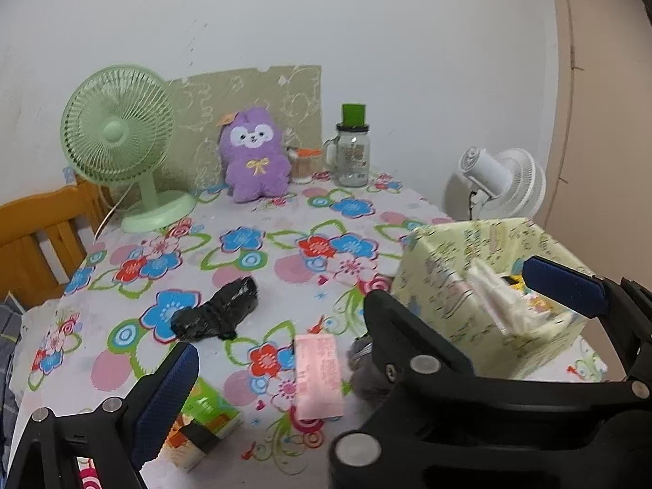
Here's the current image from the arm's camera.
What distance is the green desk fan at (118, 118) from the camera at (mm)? 336 millimetres from the camera.
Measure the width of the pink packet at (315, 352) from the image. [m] The pink packet at (315, 352): about 0.04 metres.
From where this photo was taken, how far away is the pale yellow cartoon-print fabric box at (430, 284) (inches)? The pale yellow cartoon-print fabric box at (430, 284) sits about 9 inches away.
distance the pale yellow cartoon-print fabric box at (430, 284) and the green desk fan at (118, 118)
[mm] Straight line: 481 millimetres.
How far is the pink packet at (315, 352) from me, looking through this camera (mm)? The depth is 263 millimetres.
